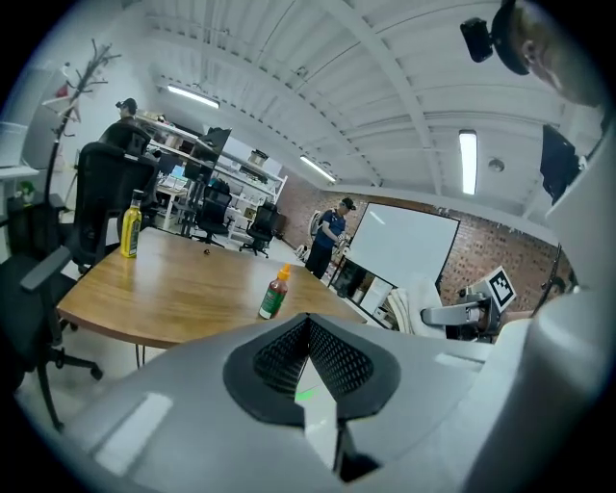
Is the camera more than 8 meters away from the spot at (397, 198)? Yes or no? no
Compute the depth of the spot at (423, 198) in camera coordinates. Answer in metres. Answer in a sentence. Its depth is about 2.53 meters.
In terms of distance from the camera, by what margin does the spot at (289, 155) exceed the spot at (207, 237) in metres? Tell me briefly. 1.66 meters more distance.
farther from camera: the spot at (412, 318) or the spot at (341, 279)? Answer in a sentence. The farther one is the spot at (341, 279).
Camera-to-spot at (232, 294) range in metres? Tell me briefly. 0.42 meters, roughly.
